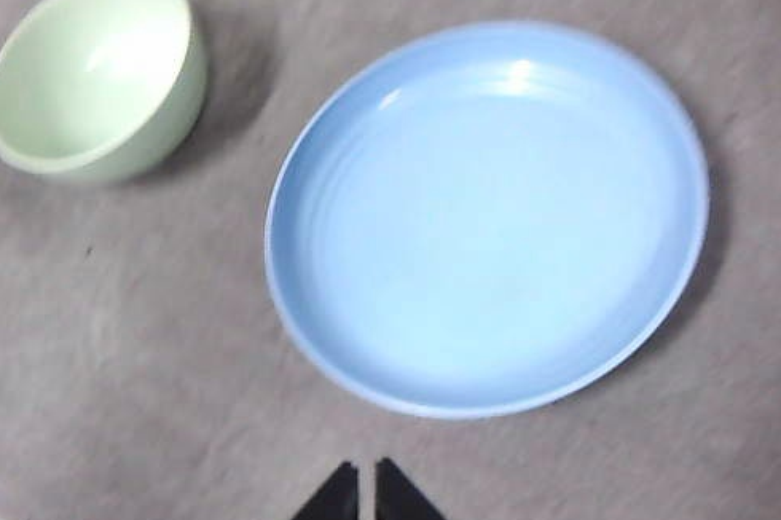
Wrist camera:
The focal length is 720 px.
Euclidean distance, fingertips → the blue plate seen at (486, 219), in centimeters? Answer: 24.4
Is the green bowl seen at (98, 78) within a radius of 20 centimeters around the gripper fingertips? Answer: no
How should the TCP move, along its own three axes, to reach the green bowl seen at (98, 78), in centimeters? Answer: left: 17.0, up: 4.4, forward: 38.2
